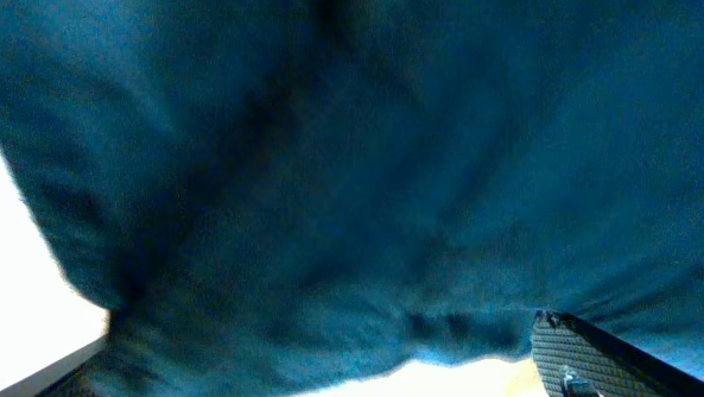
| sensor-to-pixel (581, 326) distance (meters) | 0.08 |
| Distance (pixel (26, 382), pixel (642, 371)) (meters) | 0.10 |
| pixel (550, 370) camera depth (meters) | 0.09 |
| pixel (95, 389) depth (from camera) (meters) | 0.07 |
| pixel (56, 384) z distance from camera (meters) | 0.06 |
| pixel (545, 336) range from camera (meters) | 0.09 |
